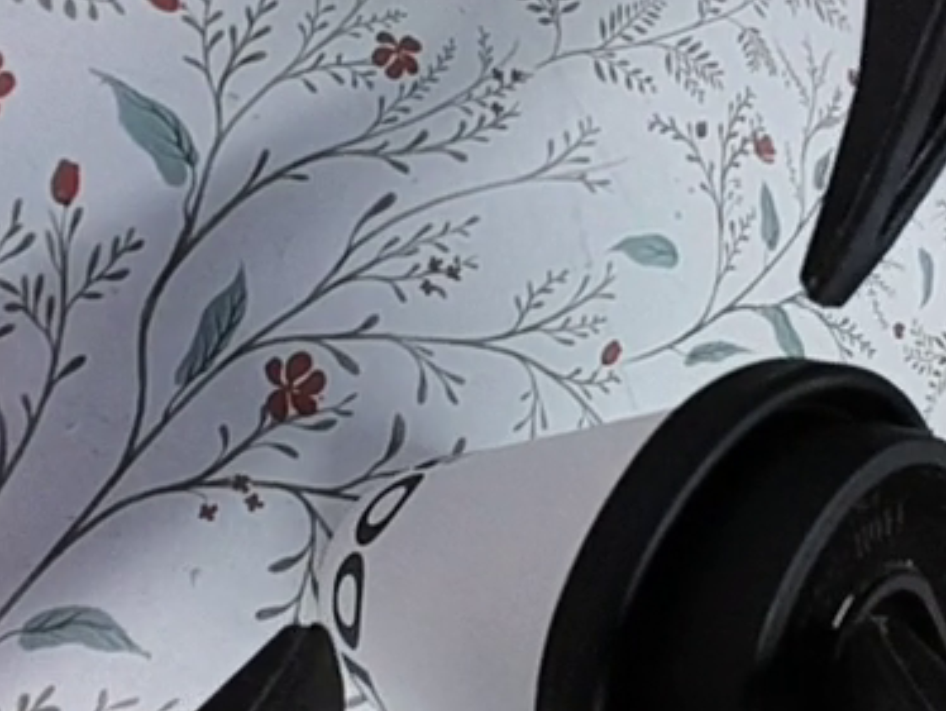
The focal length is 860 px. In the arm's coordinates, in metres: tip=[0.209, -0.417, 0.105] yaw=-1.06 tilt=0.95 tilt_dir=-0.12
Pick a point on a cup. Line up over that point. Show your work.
Cup: pixel (565, 608)
Spot straight below the gripper: (592, 671)
Gap right in the image ≈ -0.007 m
Gap up in the image ≈ 0.008 m
Image right, in the arm's axes = (cos(yaw), sin(yaw)) = (cos(-1.06), sin(-1.06)) = (0.489, -0.872)
Image up, in the arm's axes = (-sin(yaw), cos(yaw)) = (0.872, 0.489)
Move = gap right × image right + gap up × image up = -0.007 × (0.489, -0.872) + 0.008 × (0.872, 0.489) = (0.004, 0.010) m
Goal = tip + move = (0.209, -0.417) + (0.004, 0.010) = (0.213, -0.407) m
Distance to move = √(0.004² + 0.010²) = 0.011 m
Lined up already (within 0.02 m)? 0.011 < 0.02, so yes
